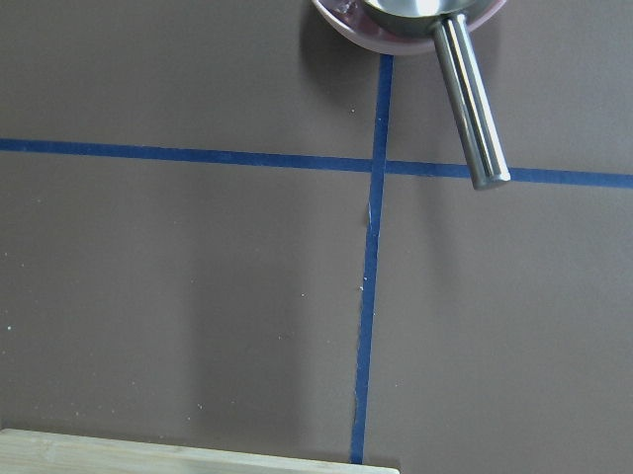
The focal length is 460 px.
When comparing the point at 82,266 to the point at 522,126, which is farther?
the point at 82,266

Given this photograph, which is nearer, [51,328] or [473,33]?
[473,33]

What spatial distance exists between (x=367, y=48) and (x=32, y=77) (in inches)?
10.74

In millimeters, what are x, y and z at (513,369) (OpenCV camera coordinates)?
(150, 103, 350)

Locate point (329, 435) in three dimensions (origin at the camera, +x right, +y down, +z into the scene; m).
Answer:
(0.010, 0.159, 0.362)

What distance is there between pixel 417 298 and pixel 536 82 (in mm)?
185

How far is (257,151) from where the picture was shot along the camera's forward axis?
0.359m

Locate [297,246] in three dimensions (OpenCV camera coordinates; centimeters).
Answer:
(-1.6, 0.9, 36.0)

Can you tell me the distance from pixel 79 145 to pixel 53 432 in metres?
0.240

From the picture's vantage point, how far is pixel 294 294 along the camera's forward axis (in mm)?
361

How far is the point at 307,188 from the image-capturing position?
35.7 cm

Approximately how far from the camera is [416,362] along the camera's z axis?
0.355 m

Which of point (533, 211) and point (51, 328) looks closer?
point (533, 211)

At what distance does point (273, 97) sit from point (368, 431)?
27.3 cm

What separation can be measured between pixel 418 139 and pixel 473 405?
0.209 meters

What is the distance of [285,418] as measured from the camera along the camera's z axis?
1.197ft

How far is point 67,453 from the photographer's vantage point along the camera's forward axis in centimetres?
36.4

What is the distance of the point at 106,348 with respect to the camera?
1.230 feet

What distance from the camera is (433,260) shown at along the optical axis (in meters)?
0.352

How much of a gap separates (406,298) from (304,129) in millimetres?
153

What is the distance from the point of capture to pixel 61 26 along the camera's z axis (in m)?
0.368
